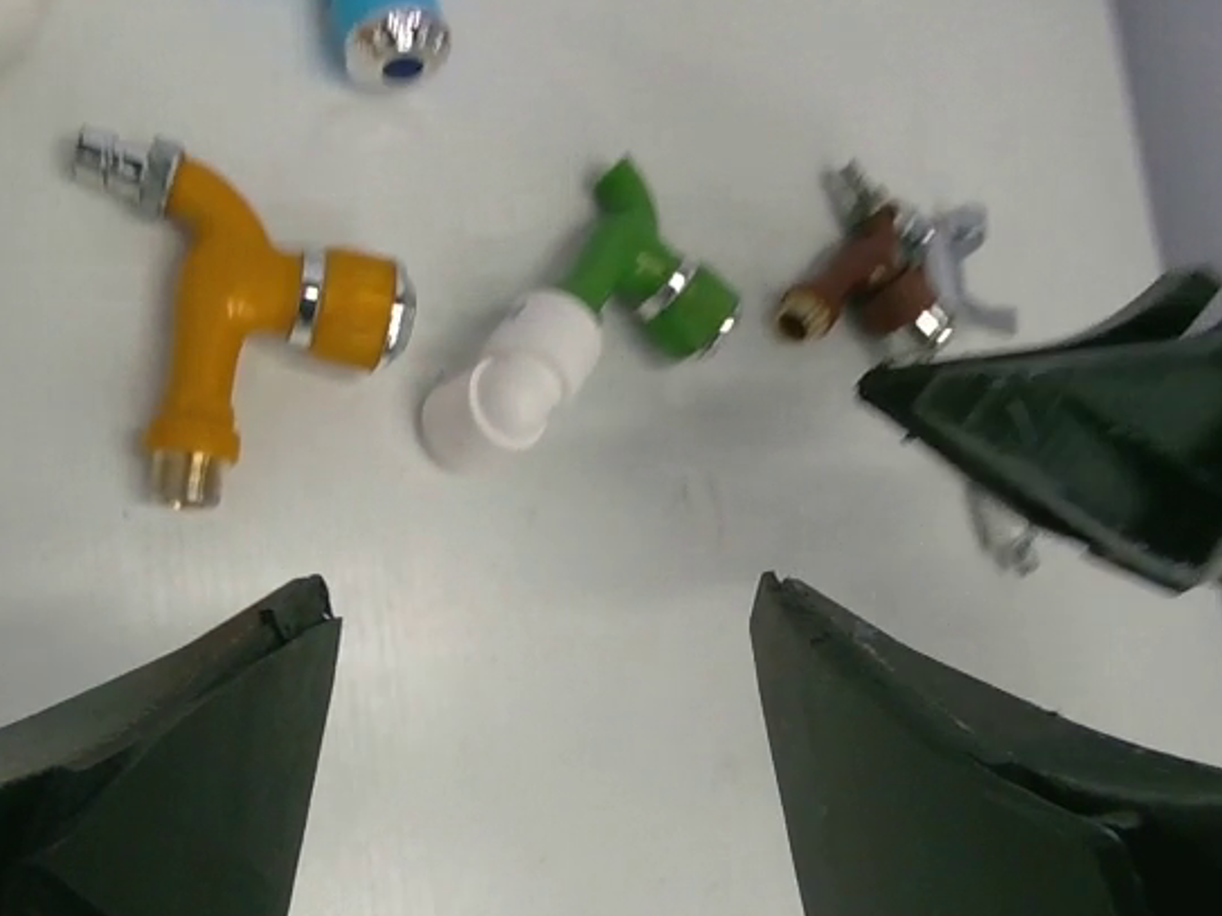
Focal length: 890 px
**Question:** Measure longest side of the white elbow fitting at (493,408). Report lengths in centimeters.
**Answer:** It measures roughly 7.6 centimeters.

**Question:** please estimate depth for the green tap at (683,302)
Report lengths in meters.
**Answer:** Its depth is about 0.352 meters.

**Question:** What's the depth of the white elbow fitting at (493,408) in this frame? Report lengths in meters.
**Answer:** Roughly 0.298 meters from the viewpoint.

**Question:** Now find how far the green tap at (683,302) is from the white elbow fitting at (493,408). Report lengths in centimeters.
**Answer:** It comes to 10.1 centimeters.

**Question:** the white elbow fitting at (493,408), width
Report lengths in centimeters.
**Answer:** 3.1 centimeters or so.

